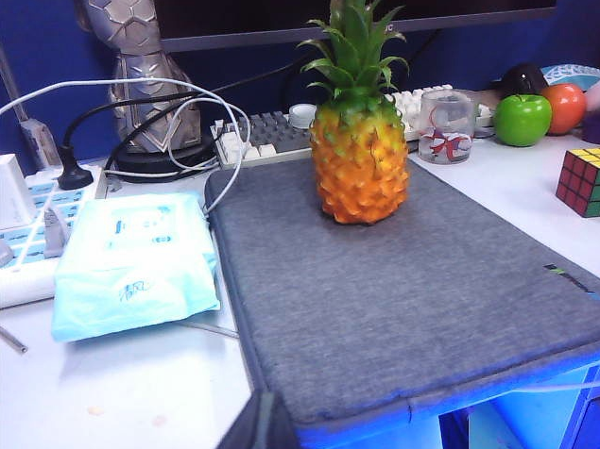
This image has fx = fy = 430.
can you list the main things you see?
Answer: pineapple, grey mat, wipes pack, keyboard, glass, fruit, puzzle cube, power strip
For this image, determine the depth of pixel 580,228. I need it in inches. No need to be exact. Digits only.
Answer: 17
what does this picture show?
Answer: a cluttered white desk with a pineapple standing on a dark grey mat and various other things around it.
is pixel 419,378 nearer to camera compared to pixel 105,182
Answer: Yes
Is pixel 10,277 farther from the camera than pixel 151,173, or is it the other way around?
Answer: pixel 151,173
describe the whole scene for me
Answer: it's a white desk with a grey mat in the middle and an orange and green pineapple on it. a light blue wipes pack and a power strip with cables are on the left, while a clear glass, some round fruit and a colourful puzzle cube are on the right. a keyboard and the bottom of a screen are at the back, against a blue background.
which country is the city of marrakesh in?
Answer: morocco
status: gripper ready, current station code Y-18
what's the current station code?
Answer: Y-18
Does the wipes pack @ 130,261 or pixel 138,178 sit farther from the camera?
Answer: pixel 138,178
